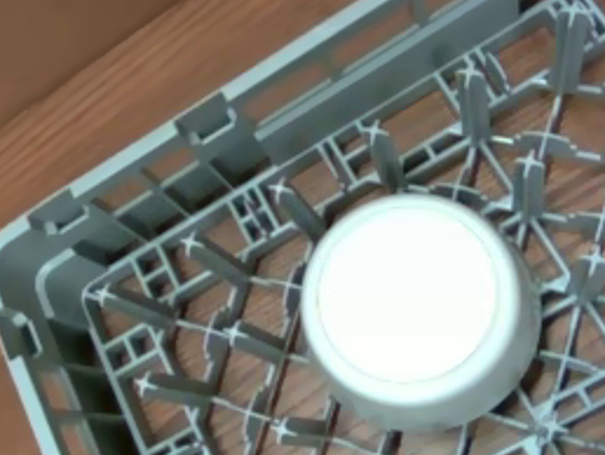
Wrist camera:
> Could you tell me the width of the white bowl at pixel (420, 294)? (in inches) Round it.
roughly 4 inches
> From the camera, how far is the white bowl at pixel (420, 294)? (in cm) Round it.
The depth is 34 centimetres.
